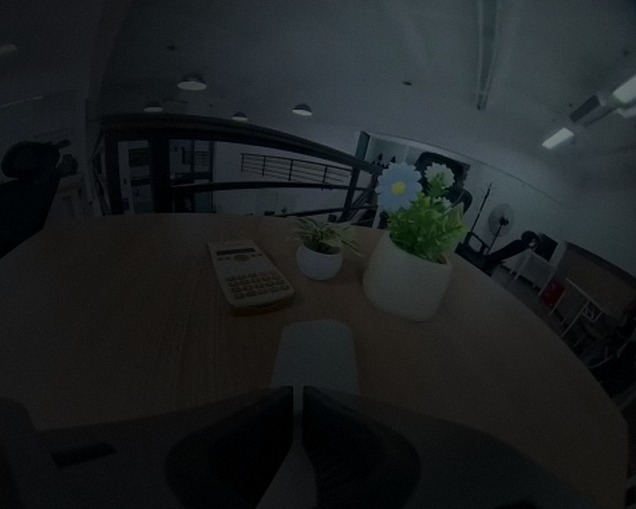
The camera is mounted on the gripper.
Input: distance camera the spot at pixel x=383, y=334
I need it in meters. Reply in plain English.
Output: The depth is 0.201 metres.
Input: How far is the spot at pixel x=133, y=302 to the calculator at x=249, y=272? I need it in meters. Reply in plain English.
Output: 0.131 metres or so.
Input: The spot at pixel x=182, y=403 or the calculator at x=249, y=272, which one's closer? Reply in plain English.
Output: The spot at pixel x=182, y=403, it seems.
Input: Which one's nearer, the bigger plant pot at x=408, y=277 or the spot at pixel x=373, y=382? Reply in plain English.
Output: The spot at pixel x=373, y=382, I think.
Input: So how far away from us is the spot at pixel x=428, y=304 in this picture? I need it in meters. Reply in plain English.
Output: Looks like 0.222 metres.
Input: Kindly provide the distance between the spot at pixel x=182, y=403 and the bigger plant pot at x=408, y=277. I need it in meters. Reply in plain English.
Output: I'd say 0.234 metres.
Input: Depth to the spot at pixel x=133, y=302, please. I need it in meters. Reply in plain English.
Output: About 0.155 metres from the camera.
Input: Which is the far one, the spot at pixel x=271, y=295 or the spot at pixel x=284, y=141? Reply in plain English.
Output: The spot at pixel x=284, y=141, by depth.
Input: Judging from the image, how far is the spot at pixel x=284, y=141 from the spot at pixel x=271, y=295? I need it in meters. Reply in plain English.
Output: That's roughly 0.883 metres.
